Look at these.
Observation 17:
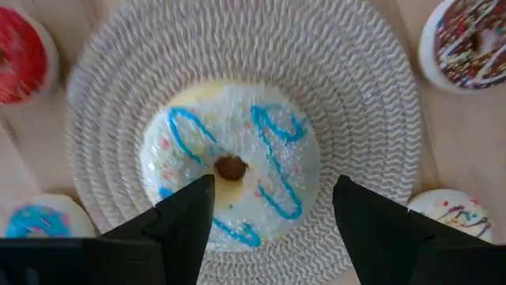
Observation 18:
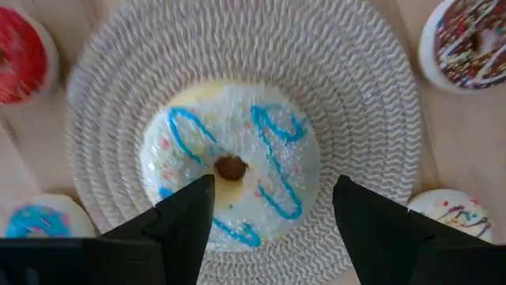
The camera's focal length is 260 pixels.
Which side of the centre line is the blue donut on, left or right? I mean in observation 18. left
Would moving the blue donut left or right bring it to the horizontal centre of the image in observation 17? right
